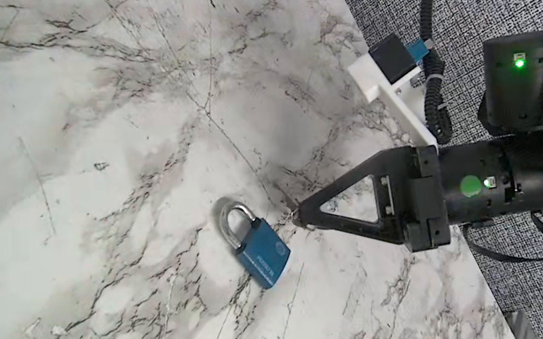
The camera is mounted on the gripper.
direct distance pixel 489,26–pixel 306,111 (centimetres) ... 32.4
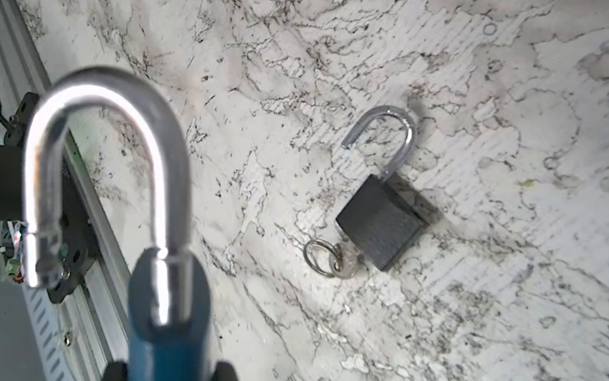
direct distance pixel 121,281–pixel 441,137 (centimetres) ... 23.8
